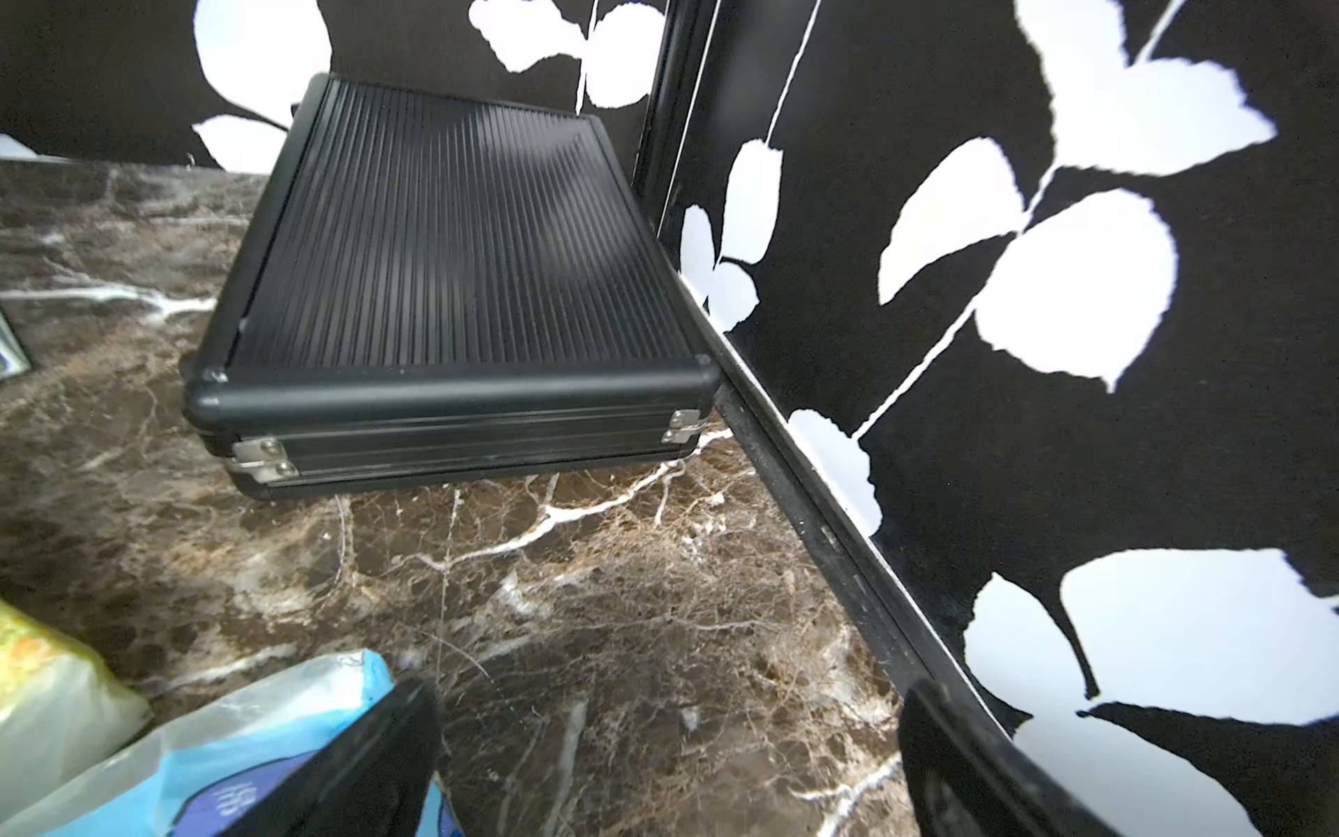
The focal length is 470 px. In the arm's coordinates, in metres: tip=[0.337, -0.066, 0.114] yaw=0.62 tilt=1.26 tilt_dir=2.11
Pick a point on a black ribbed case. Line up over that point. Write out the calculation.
Black ribbed case: pixel (449, 254)
Going straight down, the gripper lands at: (594, 797)
Offset right in the image ≈ -0.104 m
Offset up in the image ≈ 0.190 m
Image right, in the arm's axes = (cos(yaw), sin(yaw)) = (cos(0.62), sin(0.62)) = (0.814, 0.581)
Image up, in the arm's axes = (-sin(yaw), cos(yaw)) = (-0.581, 0.814)
Move = offset right × image right + offset up × image up = -0.104 × (0.814, 0.581) + 0.190 × (-0.581, 0.814) = (-0.195, 0.094) m
New position = tip + move = (0.337, -0.066) + (-0.195, 0.094) = (0.142, 0.028) m
Distance to move = √((-0.195)² + 0.094²) = 0.216 m
Lined up before the move (within 0.02 m)? 0.216 ≥ 0.02, so no
